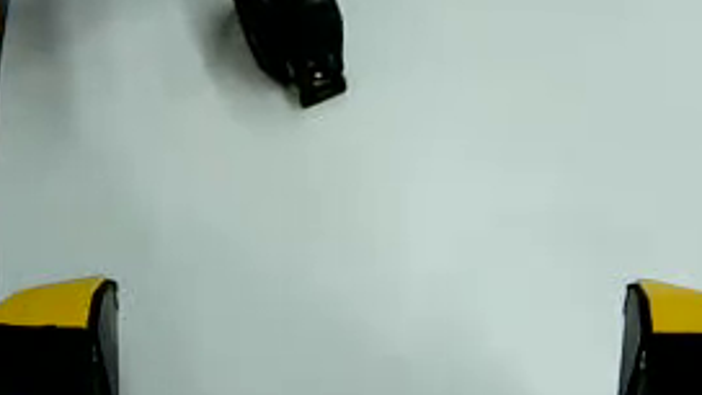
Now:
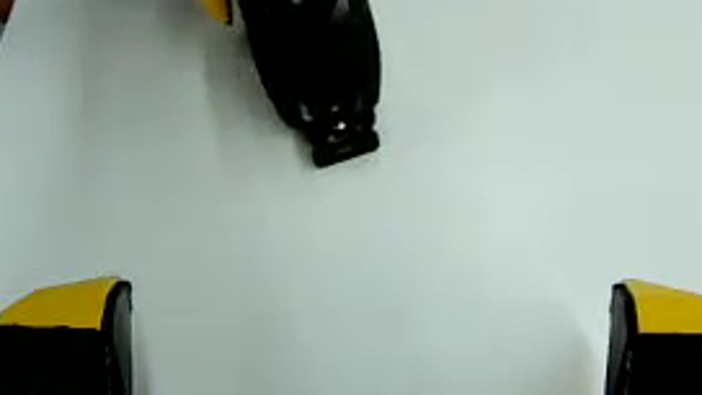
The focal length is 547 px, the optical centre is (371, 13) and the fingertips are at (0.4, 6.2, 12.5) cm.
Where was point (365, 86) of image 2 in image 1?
[334, 47]
